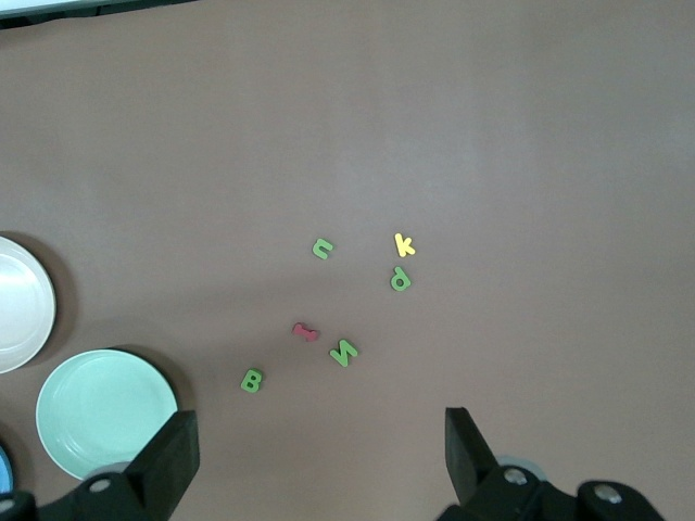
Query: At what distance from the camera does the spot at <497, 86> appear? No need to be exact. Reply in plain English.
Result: It's about 58 cm away.
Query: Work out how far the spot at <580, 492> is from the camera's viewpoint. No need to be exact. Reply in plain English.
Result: Somewhere near 10 cm.
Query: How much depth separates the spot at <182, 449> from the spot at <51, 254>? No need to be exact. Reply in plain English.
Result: That's about 46 cm.
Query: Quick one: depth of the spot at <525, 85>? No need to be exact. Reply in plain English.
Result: Maybe 58 cm.
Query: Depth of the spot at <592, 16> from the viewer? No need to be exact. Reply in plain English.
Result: I'd say 57 cm.
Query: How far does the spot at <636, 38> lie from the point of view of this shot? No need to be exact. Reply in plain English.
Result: It's roughly 57 cm from the lens.
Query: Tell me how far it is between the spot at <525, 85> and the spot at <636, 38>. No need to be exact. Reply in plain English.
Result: The distance is about 16 cm.
